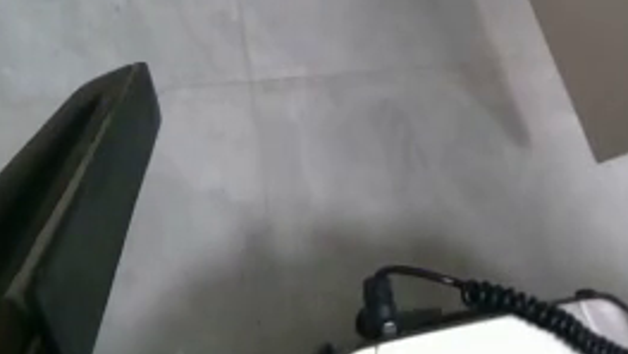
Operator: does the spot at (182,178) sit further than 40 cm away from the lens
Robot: Yes.
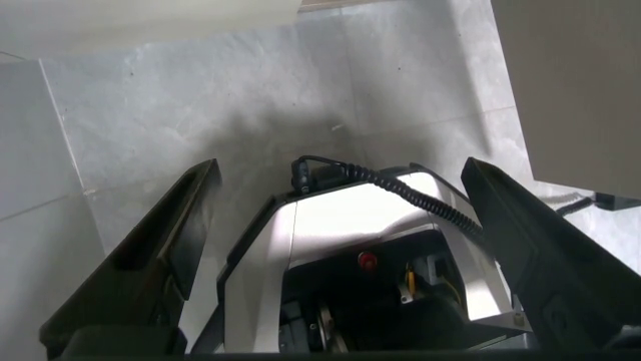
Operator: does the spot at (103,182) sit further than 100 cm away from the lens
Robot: No.
